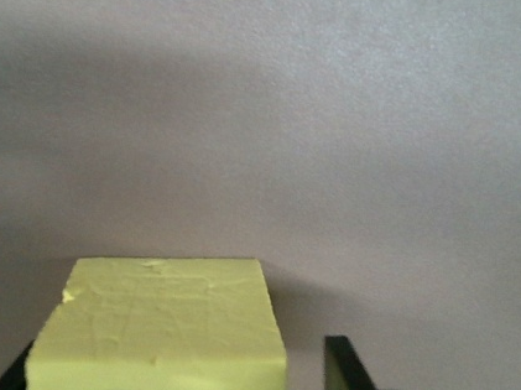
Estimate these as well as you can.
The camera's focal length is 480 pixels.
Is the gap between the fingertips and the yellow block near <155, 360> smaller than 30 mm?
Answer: no
